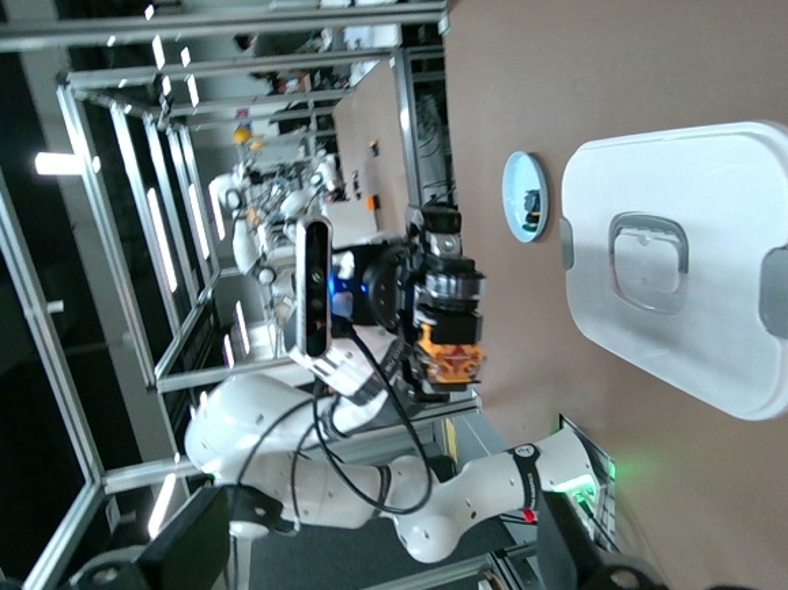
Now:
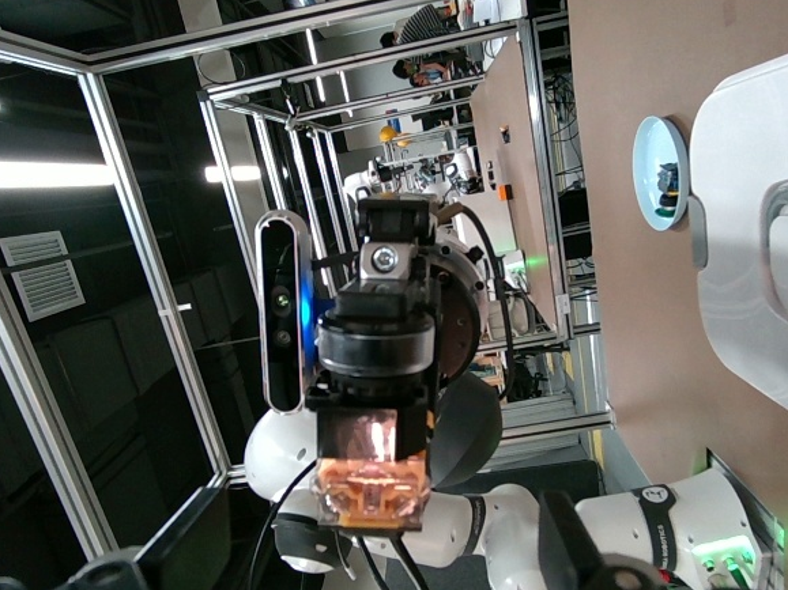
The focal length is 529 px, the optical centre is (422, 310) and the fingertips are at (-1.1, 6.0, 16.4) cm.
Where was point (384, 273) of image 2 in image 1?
[448, 251]
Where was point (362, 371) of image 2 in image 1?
[452, 297]
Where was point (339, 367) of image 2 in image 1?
[442, 296]
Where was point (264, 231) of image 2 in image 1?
[308, 229]
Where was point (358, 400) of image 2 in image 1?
[446, 314]
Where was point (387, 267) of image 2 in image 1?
[449, 247]
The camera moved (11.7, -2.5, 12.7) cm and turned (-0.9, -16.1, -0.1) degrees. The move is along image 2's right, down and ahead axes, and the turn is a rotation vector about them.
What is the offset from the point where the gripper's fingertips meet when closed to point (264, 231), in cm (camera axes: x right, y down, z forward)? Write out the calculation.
Same point in image 1: (308, 229)
Lens distortion: small
Without the rotation = (308, 229) rotated by (0.9, 16.1, 0.1) degrees = (458, 222)
Parallax in x = 458 - 264 = 194 px
Pixels from centre = 458 - 422 = 36 px
Depth = (focal length × move right - pixels from centre × move ahead) / parallax = (529 × 11.7 - 36 × 12.7) / 194 = (6189.3 - 457.2) / 194 = 5732.1 / 194 = 29.5 cm
Right of the camera = (x - centre x) × depth / focal length = (264 - 422) × 29.5 / 529 = -8.8 cm
Down from the camera = (y - centre y) × depth / focal length = (231 - 310) × 29.5 / 529 = -4.4 cm
Offset = (right, down, depth) - fingertips = (-8.8, -4.4, 29.5) - (-1.1, 6.0, 16.4) = (-7.7, -10.4, 13.1) cm
Between the fingers? no
